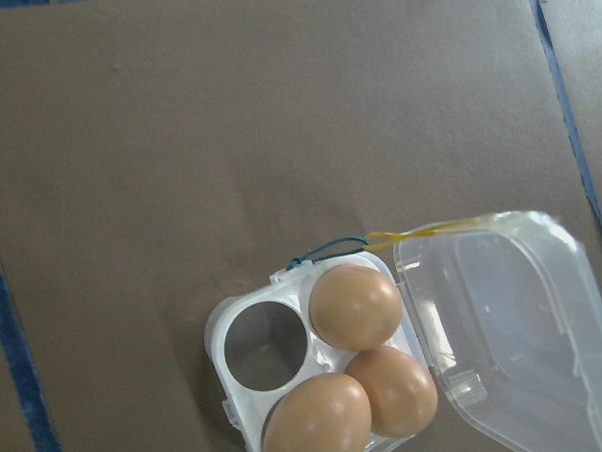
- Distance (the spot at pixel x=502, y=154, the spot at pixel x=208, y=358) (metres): 0.245
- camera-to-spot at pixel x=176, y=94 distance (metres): 0.241
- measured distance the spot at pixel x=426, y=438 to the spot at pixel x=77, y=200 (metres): 0.242
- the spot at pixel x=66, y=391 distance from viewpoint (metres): 0.208
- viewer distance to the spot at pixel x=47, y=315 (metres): 0.209
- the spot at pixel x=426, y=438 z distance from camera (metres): 0.276
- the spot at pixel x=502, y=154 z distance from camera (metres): 0.324
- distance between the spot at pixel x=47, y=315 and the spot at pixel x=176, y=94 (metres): 0.128
